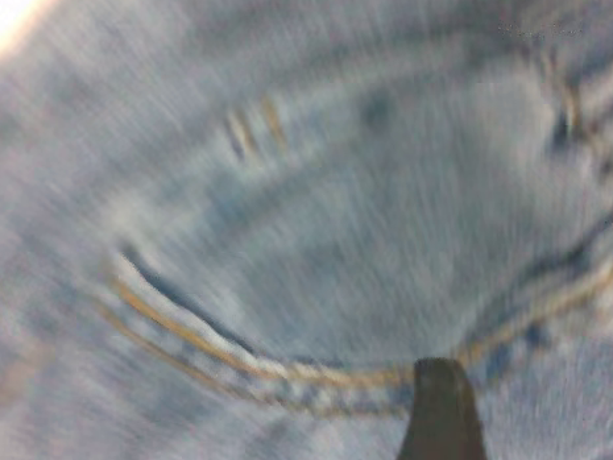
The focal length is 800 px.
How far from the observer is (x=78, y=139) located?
0.21 meters

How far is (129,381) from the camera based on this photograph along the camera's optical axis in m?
0.22

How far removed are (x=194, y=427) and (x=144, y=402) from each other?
1.5cm

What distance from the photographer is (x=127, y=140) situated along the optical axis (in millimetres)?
208

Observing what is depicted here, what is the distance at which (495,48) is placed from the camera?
20.2 centimetres

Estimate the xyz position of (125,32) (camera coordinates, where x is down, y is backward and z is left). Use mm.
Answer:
(-48, -201, 44)

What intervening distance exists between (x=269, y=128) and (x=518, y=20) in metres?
0.07

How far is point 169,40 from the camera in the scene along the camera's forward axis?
0.20 meters

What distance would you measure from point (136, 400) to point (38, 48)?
9.3cm

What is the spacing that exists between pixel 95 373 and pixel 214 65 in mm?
86

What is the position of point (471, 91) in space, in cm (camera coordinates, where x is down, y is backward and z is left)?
(-3.5, -20.3, -4.1)

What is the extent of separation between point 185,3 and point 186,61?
0.54 inches

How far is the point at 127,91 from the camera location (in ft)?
0.67

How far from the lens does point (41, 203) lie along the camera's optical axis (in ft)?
0.69

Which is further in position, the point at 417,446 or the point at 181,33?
the point at 181,33

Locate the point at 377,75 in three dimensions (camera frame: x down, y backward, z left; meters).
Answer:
(-0.039, -0.204, -0.018)

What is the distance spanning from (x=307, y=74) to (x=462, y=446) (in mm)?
126

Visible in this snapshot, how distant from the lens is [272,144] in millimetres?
207

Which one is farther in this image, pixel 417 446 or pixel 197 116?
pixel 197 116

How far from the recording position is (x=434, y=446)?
98mm
